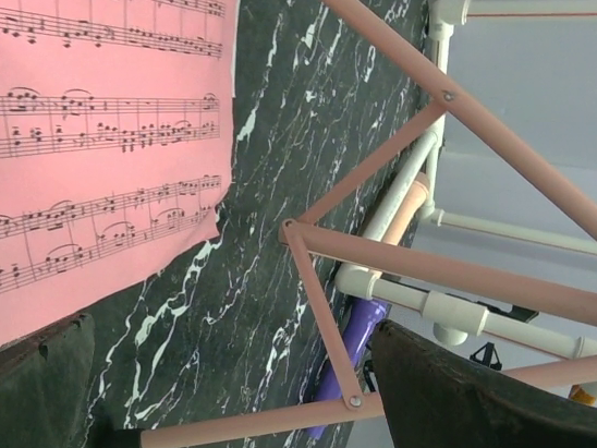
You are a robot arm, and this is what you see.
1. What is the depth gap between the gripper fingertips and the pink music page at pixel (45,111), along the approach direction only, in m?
0.097
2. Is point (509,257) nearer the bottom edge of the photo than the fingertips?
no
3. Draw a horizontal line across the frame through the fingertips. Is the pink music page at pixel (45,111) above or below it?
above
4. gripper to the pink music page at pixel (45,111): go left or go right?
left
